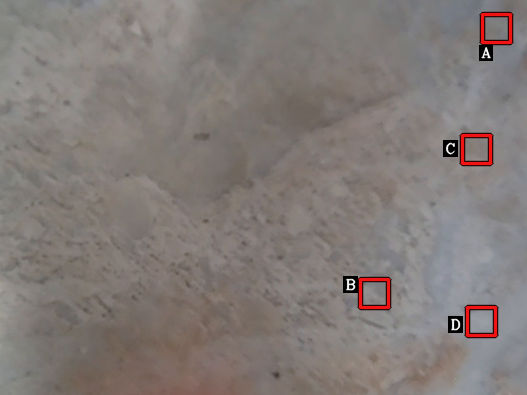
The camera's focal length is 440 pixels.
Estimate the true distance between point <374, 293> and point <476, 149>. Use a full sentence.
Point <374, 293> and point <476, 149> sit about 3.1 cm from each other.
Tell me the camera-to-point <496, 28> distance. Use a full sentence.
The z-distance from the camera to point <496, 28> is 8.6 cm.
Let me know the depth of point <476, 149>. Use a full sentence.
The estimated depth of point <476, 149> from the camera is 9.2 cm.
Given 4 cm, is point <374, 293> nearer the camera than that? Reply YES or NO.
NO
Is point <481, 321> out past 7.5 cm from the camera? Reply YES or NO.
YES
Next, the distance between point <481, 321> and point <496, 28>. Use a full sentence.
Point <496, 28> lies at a distance from point <481, 321> of about 5.5 cm.
